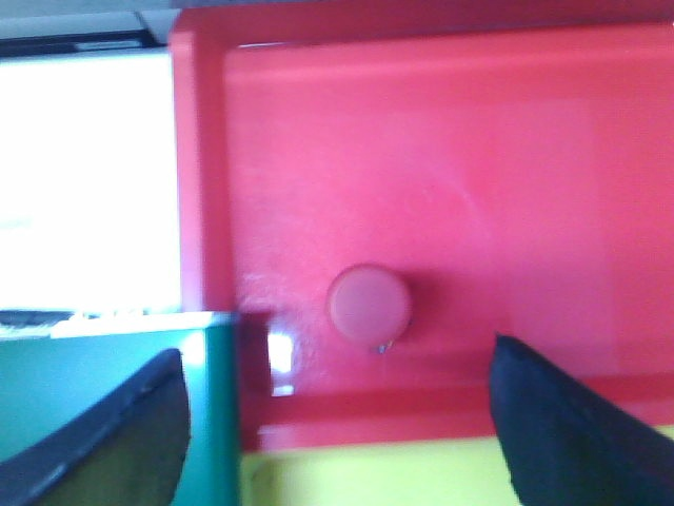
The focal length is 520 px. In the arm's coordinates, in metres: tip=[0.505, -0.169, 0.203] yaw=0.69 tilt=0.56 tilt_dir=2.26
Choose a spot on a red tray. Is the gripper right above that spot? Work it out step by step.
Red tray: pixel (492, 166)
Spot straight below the gripper: (346, 362)
Offset right in the image ≈ 0.090 m
Offset up in the image ≈ 0.114 m
Image right, in the arm's axes = (cos(yaw), sin(yaw)) = (cos(0.69), sin(0.69)) = (0.771, 0.637)
Image up, in the arm's axes = (-sin(yaw), cos(yaw)) = (-0.637, 0.771)
Move = offset right × image right + offset up × image up = 0.090 × (0.771, 0.637) + 0.114 × (-0.637, 0.771) = (-0.003, 0.145) m
New position = tip + move = (0.505, -0.169) + (-0.003, 0.145) = (0.502, -0.024) m
Length of the move = √((-0.003)² + 0.145²) = 0.145 m
Lined up (within 0.02 m)? 0.145 ≥ 0.02, so no
